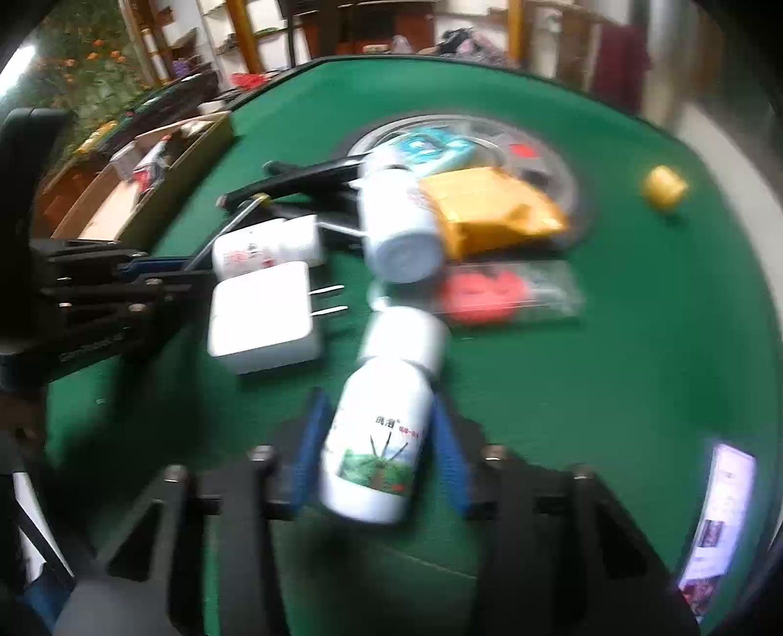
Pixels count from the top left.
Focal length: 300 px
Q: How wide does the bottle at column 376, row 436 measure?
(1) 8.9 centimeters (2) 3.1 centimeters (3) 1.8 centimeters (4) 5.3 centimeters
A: 2
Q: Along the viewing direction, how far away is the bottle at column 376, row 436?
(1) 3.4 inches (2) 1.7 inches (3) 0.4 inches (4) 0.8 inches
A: 1
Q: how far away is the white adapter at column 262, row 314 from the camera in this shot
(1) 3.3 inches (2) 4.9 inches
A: 2
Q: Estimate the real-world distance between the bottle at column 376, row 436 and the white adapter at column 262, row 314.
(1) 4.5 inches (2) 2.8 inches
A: 2
